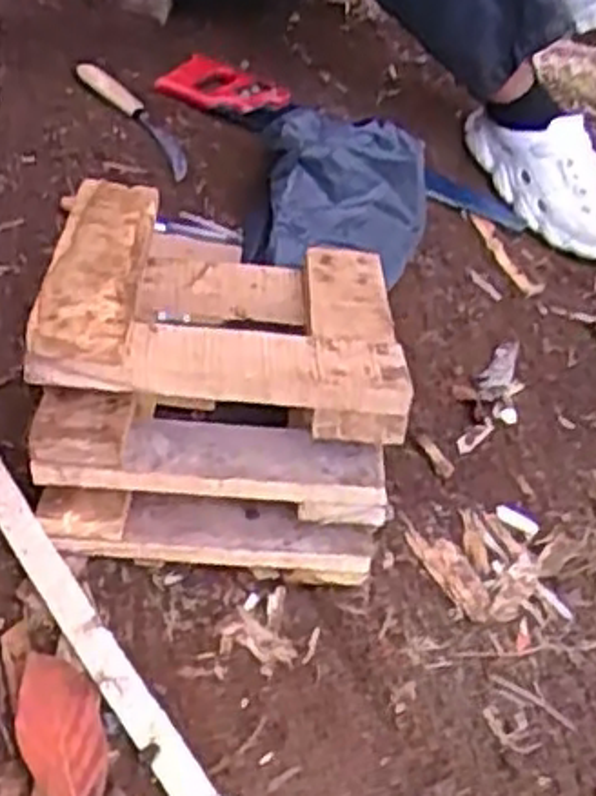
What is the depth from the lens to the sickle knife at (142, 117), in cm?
122.0
